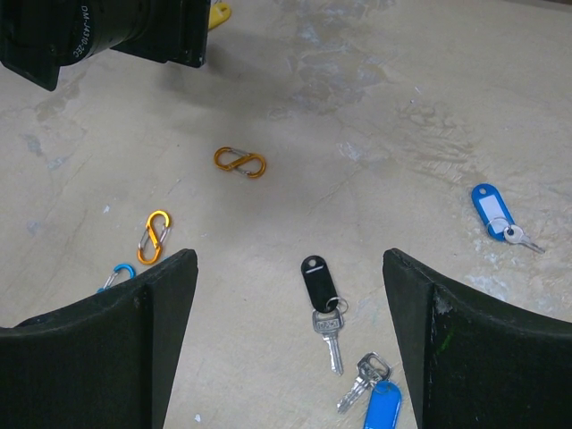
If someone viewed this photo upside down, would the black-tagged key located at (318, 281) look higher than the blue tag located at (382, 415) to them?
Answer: no
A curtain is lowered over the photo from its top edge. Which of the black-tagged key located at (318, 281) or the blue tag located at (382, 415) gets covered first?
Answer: the black-tagged key
